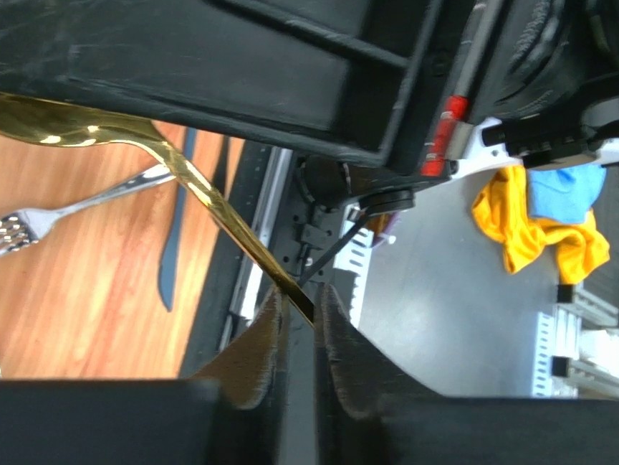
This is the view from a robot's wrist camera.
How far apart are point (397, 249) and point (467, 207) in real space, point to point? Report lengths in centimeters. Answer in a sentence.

That's roughly 14.3 cm.

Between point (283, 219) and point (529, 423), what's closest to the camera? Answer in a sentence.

Point (529, 423) is the nearer one.

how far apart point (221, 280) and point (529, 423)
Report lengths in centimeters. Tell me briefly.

About 38.0 cm apart.

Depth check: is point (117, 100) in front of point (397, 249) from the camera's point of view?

yes

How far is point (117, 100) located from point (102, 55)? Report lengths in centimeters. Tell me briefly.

roughly 0.7 cm

